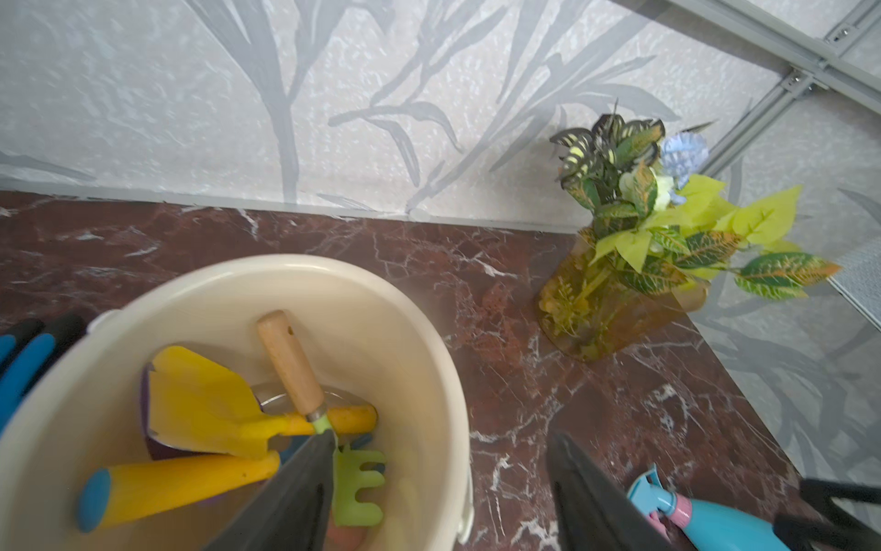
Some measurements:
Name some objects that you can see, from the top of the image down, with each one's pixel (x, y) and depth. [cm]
artificial plant: [659, 227]; 32.4 cm
amber glass vase: [587, 311]; 46.4 cm
cream plastic bucket: [361, 336]; 27.0 cm
green rake with wooden handle: [288, 357]; 23.5 cm
yellow toy shovel: [196, 403]; 19.4 cm
yellow and blue handle: [114, 495]; 14.6 cm
teal spray bottle: [709, 526]; 35.2 cm

